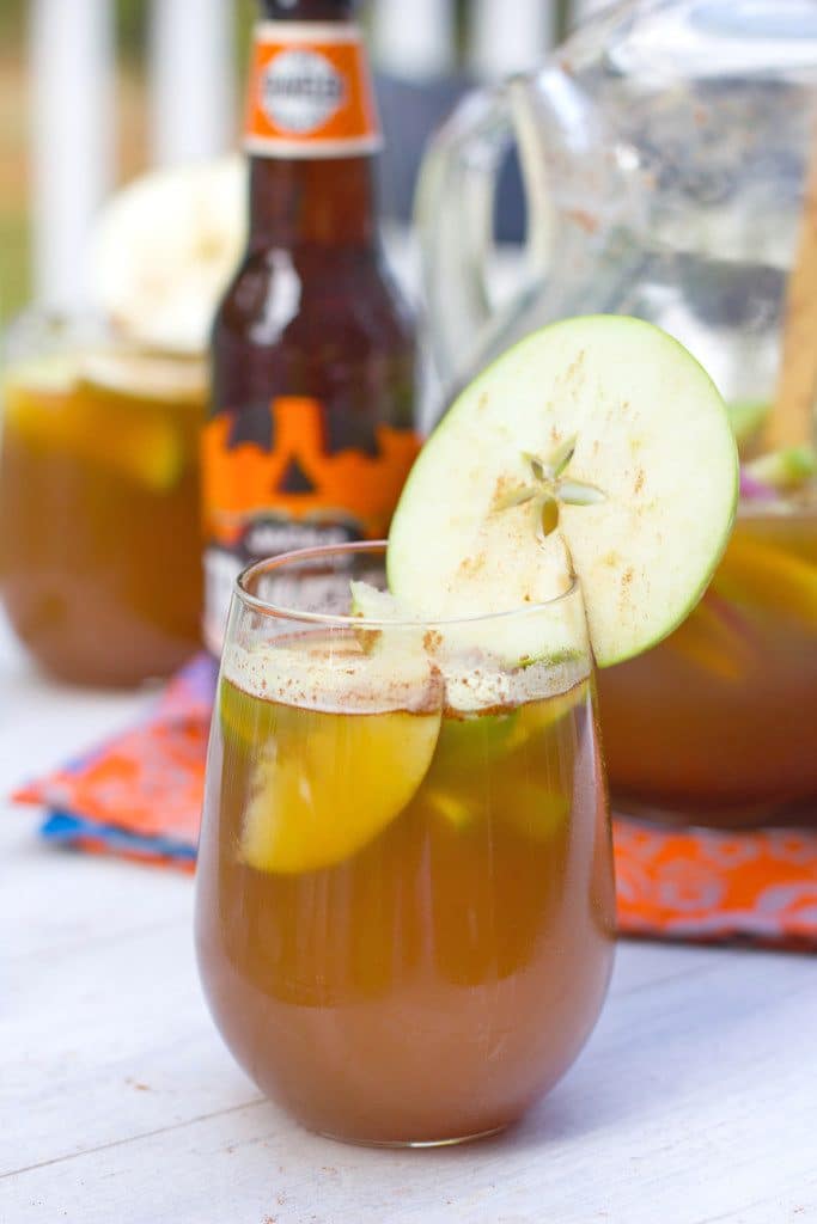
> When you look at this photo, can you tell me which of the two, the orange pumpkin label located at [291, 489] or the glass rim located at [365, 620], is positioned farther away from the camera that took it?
The orange pumpkin label.
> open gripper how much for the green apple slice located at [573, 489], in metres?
About 0.077 metres.
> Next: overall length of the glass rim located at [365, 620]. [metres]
About 0.070 metres.
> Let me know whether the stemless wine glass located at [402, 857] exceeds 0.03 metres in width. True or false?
True.
